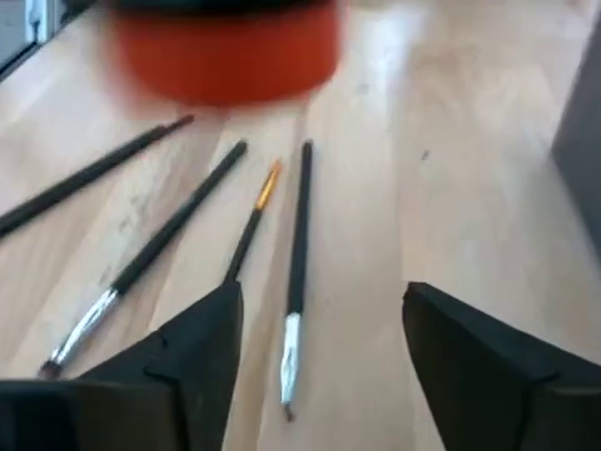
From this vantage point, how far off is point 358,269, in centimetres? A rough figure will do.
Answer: 16 centimetres
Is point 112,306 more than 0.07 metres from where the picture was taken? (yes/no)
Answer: yes
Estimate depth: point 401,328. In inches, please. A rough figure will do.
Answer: 6 inches
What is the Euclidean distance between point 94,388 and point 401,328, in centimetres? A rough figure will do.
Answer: 12 centimetres
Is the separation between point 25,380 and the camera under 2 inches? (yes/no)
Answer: yes
